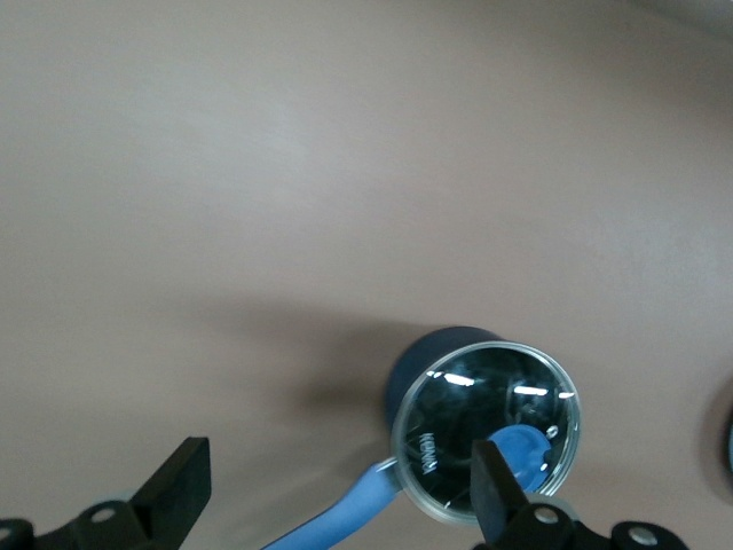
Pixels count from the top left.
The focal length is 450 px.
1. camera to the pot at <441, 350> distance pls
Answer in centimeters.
About 39.0 centimetres.
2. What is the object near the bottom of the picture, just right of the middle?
It is a dark pot with a clear lid and a blue handle.
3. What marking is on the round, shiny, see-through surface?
It has white lettering near its left side.
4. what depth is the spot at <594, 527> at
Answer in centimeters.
Somewhere near 51.1 centimetres.
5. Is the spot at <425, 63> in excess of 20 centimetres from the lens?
Yes
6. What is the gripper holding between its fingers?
Nothing
